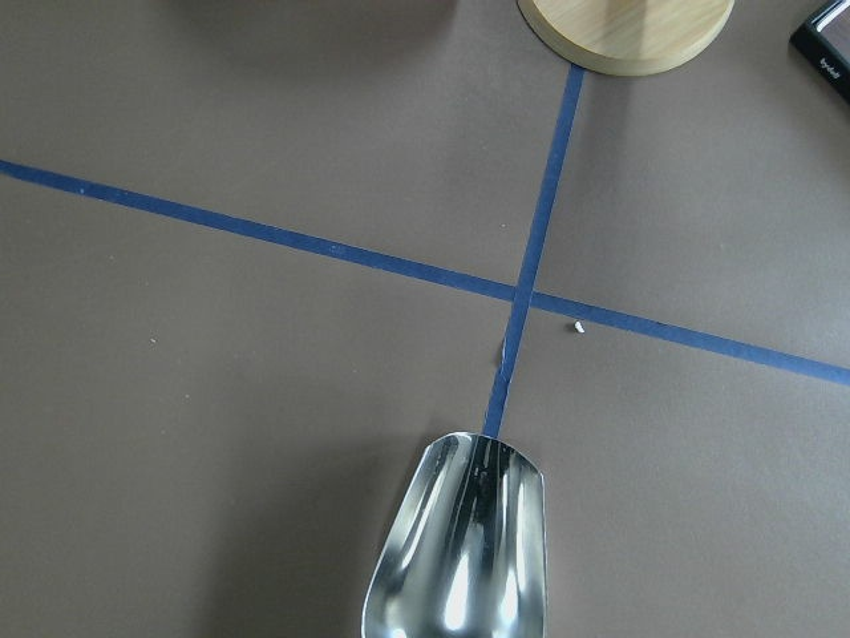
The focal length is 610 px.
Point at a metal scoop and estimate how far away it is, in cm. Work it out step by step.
Position in the image: (461, 565)
Edges: (389, 535), (543, 535)
Size in pixels = 543 - 389 = 154 px
Real size ~ 8.9 cm
Depth = focal length * real size / size in pixels = 610 * 8.9 / 154 = 35.3 cm
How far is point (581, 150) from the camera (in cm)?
39.7
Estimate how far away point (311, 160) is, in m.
0.39
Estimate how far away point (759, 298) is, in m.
0.39
